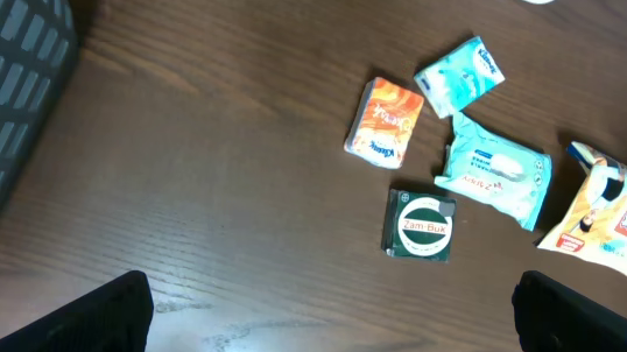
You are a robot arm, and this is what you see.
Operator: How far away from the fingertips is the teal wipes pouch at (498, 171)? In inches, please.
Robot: roughly 12.7 in
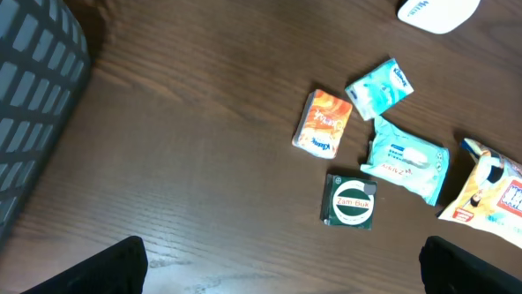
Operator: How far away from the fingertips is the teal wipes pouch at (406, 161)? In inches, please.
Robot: roughly 12.6 in
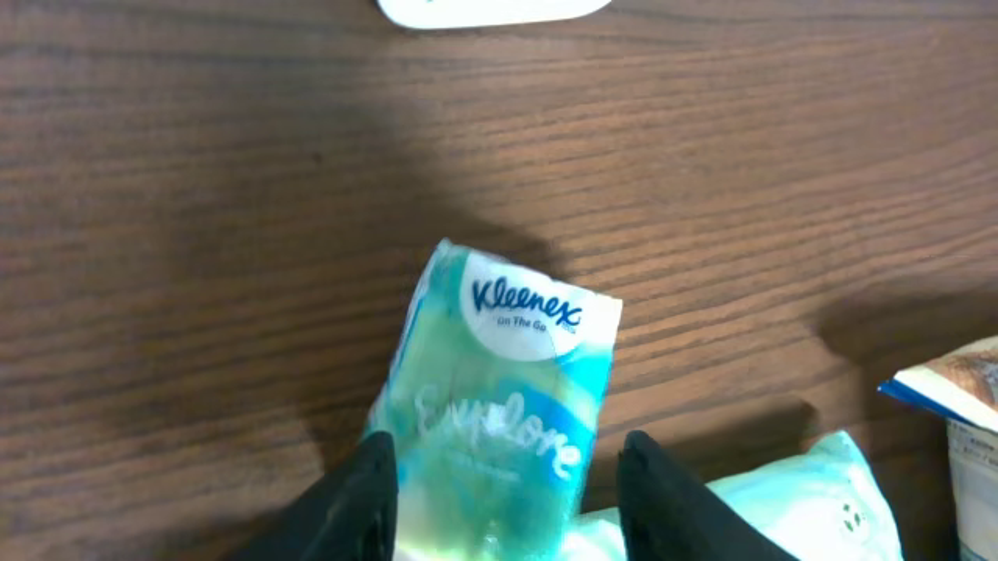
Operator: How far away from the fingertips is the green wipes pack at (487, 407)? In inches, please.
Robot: roughly 0.8 in
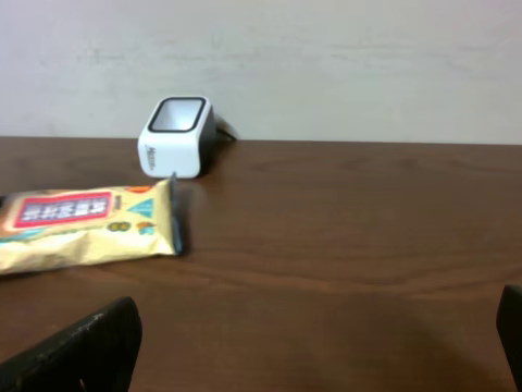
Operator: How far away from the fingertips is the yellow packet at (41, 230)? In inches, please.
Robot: roughly 14.2 in
